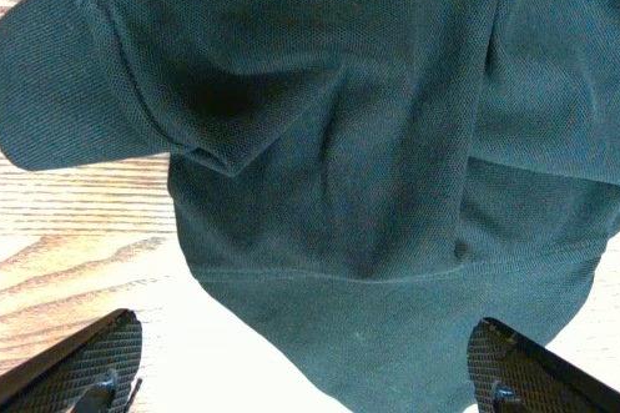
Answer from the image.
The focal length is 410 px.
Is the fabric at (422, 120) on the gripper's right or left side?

right

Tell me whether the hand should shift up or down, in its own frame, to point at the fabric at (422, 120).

up

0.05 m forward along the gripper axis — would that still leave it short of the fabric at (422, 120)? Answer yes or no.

yes

